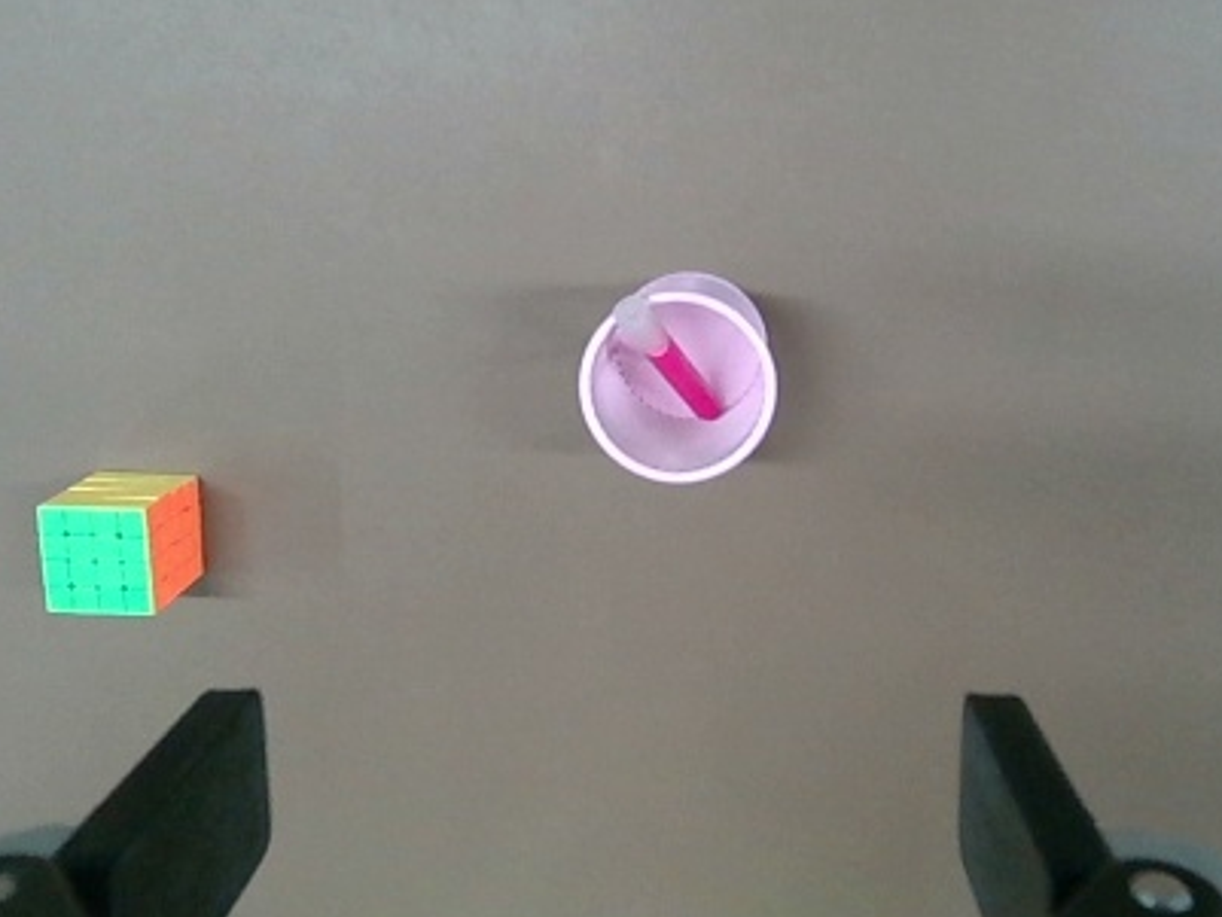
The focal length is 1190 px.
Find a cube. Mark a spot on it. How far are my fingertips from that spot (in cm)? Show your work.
Where the fingertips would meet: at (613, 769), depth ≈ 16.4 cm
Cube: at (120, 546), depth ≈ 61.4 cm
Ahead = object depth - fingertip depth = 61.4 - 16.4 = 45.0 cm
Right of the fingertips ≈ -28.6 cm
Down from the fingertips ≈ 5.5 cm
Total distance = √(ahead² + right² + down²) = √(45.0² + (-28.6)² + 5.5²) = 53.6 cm
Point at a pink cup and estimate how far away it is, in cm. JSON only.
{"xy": [641, 424], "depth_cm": 60.1}
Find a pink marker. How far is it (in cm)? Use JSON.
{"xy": [635, 324], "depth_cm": 55.9}
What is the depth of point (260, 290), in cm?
64.6
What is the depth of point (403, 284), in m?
0.641
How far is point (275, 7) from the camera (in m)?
0.622
